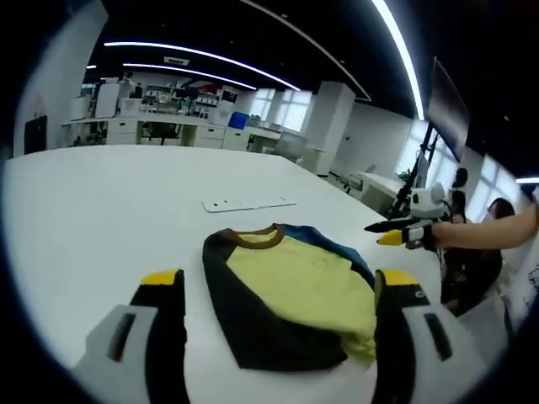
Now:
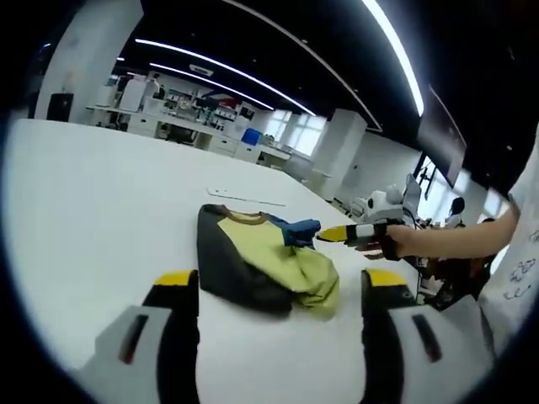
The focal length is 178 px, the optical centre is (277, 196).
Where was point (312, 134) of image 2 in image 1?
[298, 109]
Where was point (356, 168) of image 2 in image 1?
[348, 140]
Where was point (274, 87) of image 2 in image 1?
[256, 67]
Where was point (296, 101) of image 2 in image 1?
[280, 78]
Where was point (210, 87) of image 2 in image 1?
[189, 76]
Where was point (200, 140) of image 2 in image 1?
[185, 132]
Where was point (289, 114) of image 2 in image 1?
[272, 91]
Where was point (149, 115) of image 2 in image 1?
[128, 117]
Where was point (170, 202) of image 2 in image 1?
[161, 241]
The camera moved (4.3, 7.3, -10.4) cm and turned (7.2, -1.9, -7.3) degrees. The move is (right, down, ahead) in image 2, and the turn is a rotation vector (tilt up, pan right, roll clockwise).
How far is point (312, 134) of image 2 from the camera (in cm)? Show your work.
Match in image 1: (298, 109)
Lens distortion: too large to triangulate
Estimated depth ≈ 546.3 cm
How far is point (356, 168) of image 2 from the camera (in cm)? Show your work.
Match in image 1: (348, 140)
Lens distortion: too large to triangulate
Estimated depth ≈ 516.0 cm
